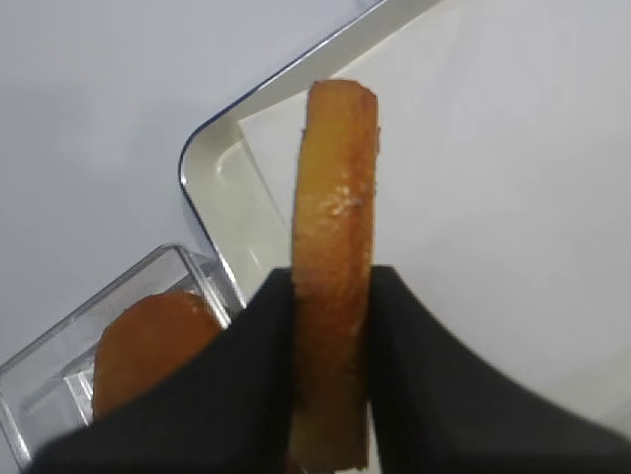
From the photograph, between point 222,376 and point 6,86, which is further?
point 6,86

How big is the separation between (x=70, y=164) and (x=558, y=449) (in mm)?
369

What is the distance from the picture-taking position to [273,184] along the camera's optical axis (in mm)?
324

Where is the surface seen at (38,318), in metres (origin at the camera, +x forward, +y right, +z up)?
(0.362, -0.179, -0.052)

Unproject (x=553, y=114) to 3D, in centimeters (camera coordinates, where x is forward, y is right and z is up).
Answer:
(28.7, 12.8, 6.5)

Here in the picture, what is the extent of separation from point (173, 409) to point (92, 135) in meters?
0.34

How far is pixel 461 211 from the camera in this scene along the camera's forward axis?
0.29m

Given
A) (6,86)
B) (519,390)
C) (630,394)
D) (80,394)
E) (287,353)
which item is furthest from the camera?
(6,86)

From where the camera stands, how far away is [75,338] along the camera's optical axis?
354mm

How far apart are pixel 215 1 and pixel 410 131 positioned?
6.17 inches

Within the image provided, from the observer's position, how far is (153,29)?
357 millimetres

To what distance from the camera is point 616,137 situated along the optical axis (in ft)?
0.91

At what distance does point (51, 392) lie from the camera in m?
0.35

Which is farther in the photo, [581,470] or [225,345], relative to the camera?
[225,345]

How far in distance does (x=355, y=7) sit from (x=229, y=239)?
0.522 feet

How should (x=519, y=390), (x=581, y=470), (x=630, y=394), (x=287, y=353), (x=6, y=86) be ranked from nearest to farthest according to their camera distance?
(x=581, y=470) → (x=519, y=390) → (x=287, y=353) → (x=630, y=394) → (x=6, y=86)

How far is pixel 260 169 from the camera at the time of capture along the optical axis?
327mm

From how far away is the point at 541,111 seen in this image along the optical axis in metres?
0.29

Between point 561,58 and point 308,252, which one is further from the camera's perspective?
point 561,58

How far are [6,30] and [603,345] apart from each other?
1.417 ft

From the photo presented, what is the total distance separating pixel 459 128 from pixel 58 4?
0.29 metres

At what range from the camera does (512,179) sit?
0.29m

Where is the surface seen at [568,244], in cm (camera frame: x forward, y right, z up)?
(28.1, 13.1, -0.4)
